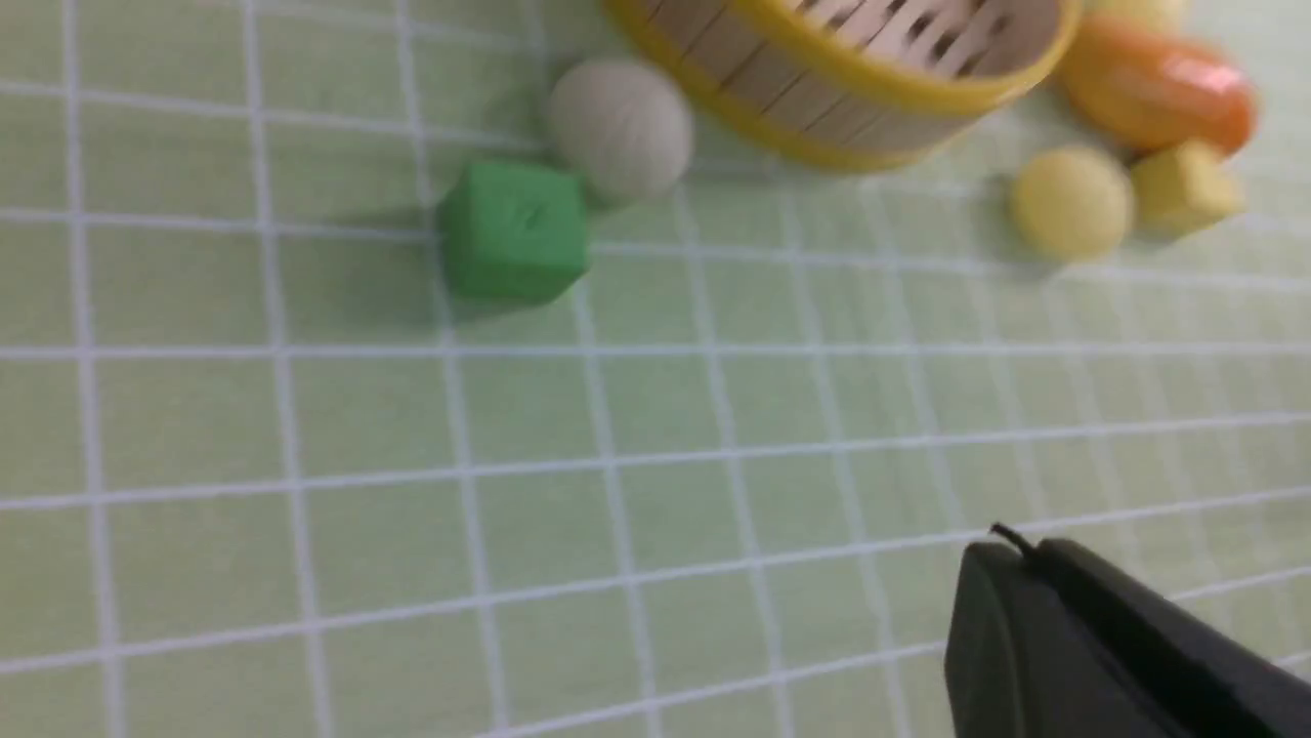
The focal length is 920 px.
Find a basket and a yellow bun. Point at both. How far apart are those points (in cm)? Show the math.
Basket: at (848, 80), depth ≈ 33.6 cm
Yellow bun: at (1071, 196), depth ≈ 44.9 cm
Gap across the image ≈ 13.2 cm
Depth gap = 44.9 − 33.6 = 11.3 cm
Straight-line distance = √(gap across the image² + depth gap²) = √(13.2² + 11.3²) = 17.4 cm
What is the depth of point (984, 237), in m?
0.454
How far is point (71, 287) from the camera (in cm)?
24.8
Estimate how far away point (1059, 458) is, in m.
0.422
